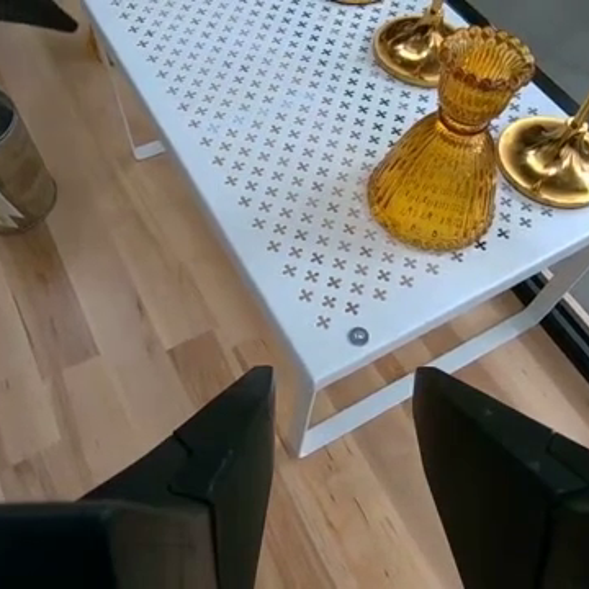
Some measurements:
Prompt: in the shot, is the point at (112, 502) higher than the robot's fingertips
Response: No.

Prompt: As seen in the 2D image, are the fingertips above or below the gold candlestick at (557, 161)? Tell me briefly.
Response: The fingertips appear below the gold candlestick at (557, 161) in the 2D image.

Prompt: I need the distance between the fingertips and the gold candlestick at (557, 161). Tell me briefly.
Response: My estimate: 24 centimetres.

